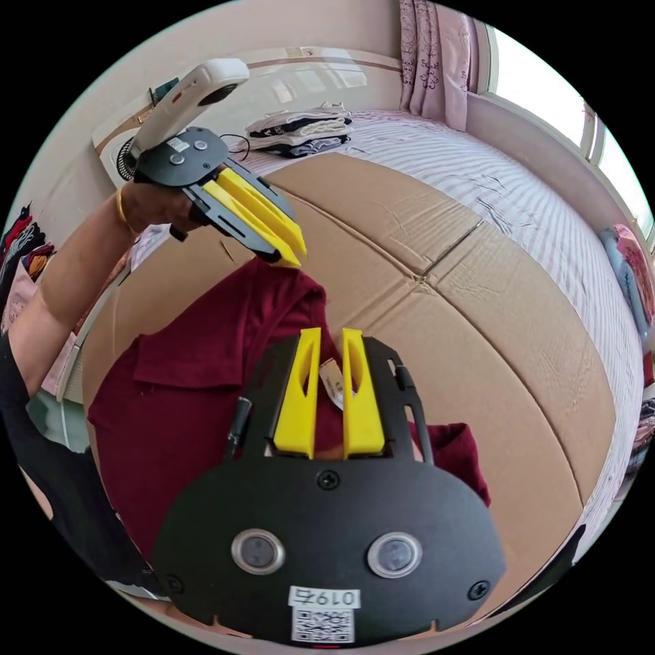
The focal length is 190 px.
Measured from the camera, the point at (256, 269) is 10.9 in away.
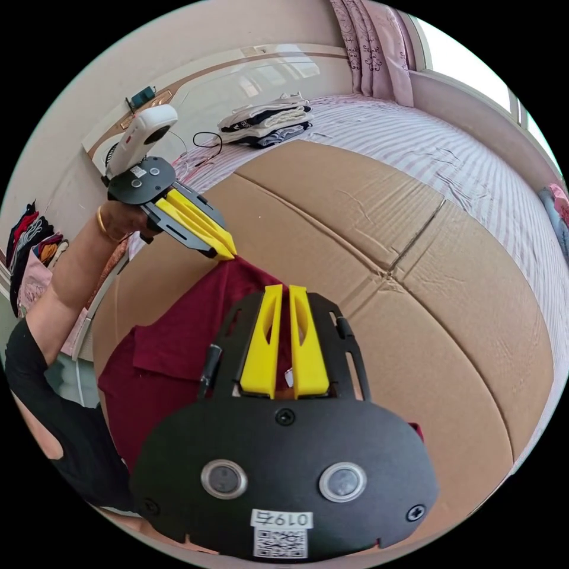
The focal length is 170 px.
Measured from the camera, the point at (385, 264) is 8.8 in away.
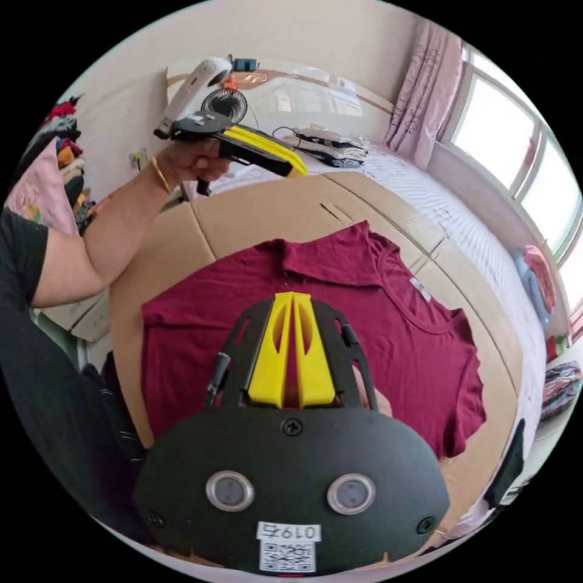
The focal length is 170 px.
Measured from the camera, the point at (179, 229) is 14.9 in away.
